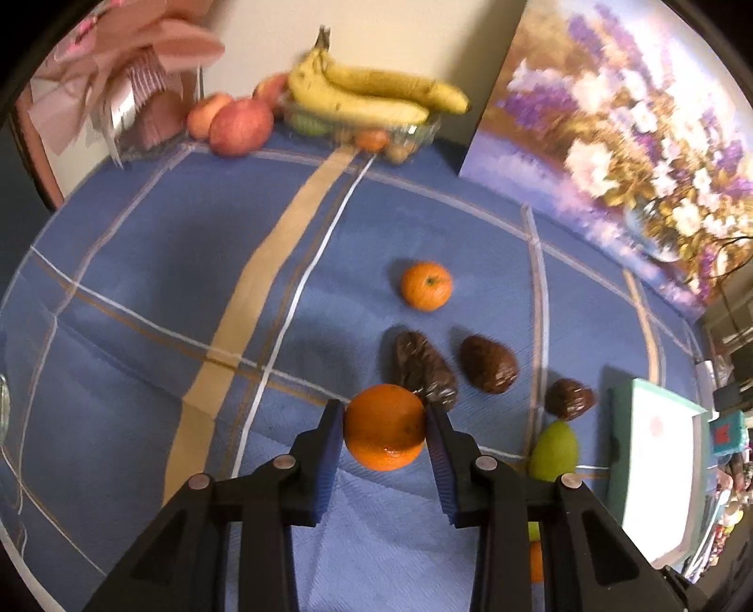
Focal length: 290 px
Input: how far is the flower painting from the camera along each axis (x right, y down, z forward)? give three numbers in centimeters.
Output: (24.3, -21.6, 21.7)
